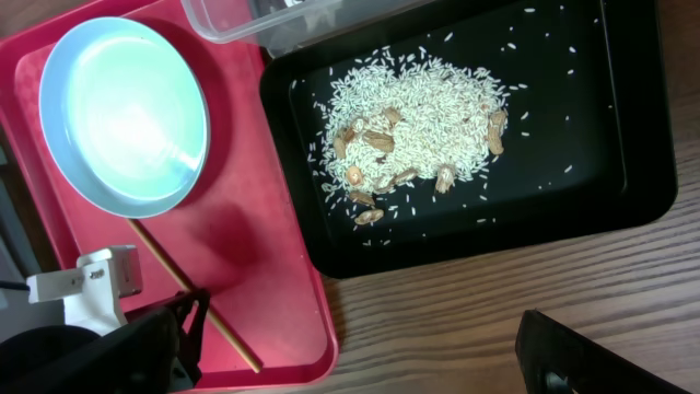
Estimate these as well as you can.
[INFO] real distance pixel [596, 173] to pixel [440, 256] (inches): 5
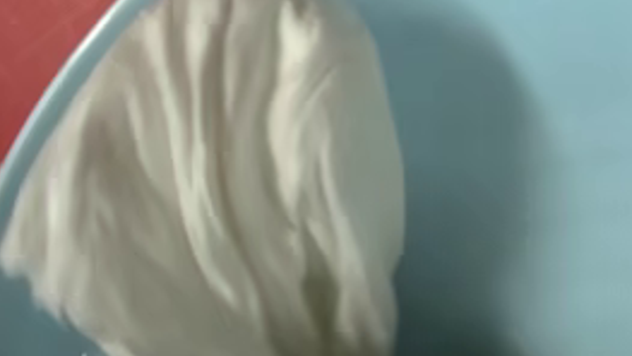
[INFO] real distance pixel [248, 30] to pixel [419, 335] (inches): 2
